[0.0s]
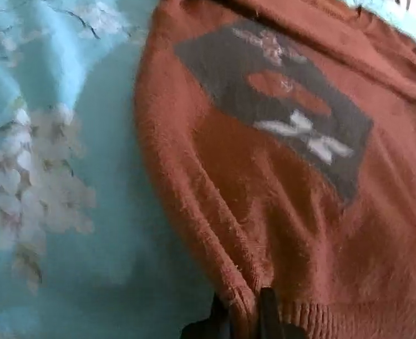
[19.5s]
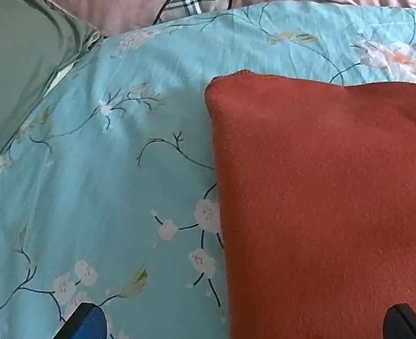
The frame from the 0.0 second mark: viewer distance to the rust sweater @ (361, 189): 7.0 inches
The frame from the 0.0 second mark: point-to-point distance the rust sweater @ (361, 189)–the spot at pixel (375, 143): 3.0 inches
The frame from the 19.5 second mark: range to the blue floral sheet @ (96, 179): 13.3 inches
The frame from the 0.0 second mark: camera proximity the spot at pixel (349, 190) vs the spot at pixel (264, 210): The spot at pixel (264, 210)
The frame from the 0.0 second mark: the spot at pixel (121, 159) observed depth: 5.9 inches
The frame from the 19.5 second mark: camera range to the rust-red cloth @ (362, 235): 7.5 inches
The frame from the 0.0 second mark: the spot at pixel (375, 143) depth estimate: 9.3 inches
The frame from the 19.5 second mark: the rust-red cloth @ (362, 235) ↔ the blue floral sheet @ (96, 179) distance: 10.1 inches
